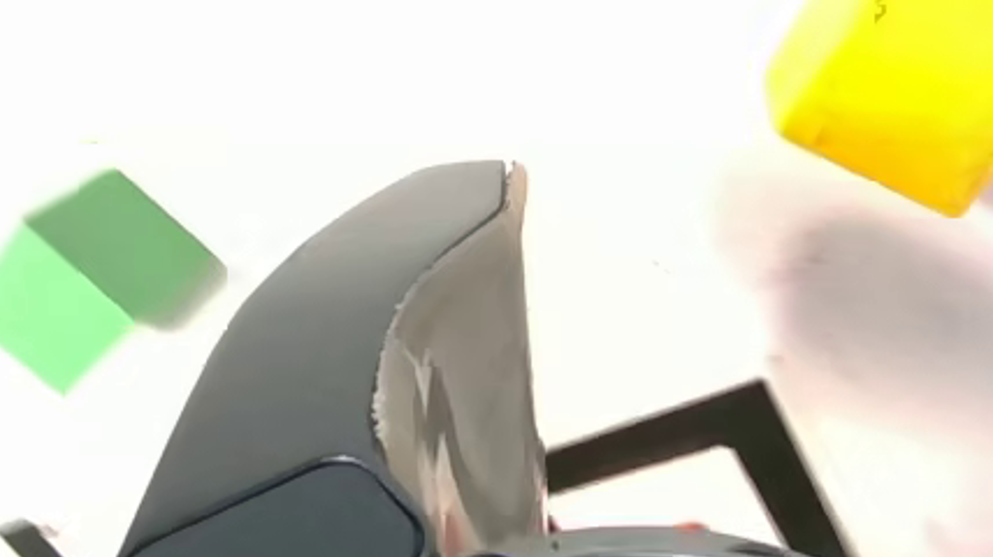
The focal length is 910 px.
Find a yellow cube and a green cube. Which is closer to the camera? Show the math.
Yellow cube: pixel (912, 68), depth ~ 16.3 cm
Green cube: pixel (98, 265), depth ~ 22.8 cm
Compare the depths: 16.3 < 22.8
Closer to the camera: yellow cube
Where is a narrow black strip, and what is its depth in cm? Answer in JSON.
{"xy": [22, 534], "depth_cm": 33.8}
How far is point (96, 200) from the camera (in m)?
0.241
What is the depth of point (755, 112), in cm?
21.2
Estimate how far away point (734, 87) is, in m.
0.211
